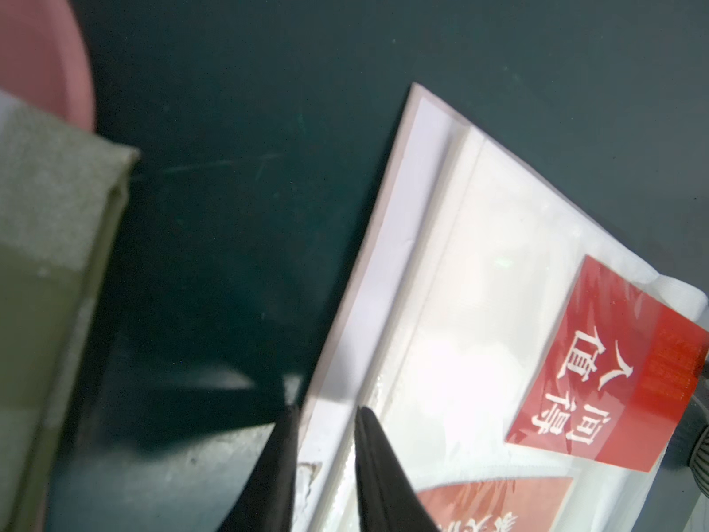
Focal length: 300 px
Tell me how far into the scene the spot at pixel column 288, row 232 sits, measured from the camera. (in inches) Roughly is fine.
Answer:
3 inches
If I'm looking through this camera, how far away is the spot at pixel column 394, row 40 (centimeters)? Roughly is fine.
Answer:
8 centimeters
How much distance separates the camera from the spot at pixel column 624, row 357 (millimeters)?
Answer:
166 millimeters
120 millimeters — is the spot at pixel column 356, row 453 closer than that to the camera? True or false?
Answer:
True
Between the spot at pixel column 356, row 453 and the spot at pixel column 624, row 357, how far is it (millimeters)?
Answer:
158 millimeters
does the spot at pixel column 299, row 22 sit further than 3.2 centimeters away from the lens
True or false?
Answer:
True
